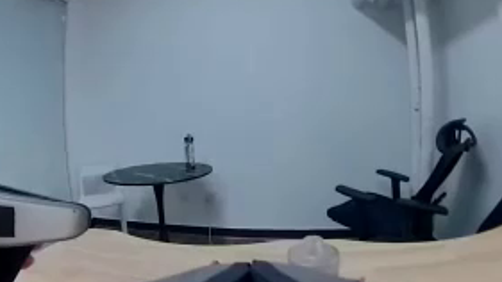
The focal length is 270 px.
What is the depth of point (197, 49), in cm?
221.7
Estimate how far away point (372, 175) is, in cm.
201.2
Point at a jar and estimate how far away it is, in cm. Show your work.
Position in the image: (315, 254)
Opposite edges: (290, 247), (341, 259)
Span in the image = √((341 - 290)² + (259 - 247)²) = 52 px
Actual span ≈ 6.6 cm
Depth = focal length × actual span / span in the image = 270 × 6.6 / 52 = 34.3 cm
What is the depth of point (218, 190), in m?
2.253
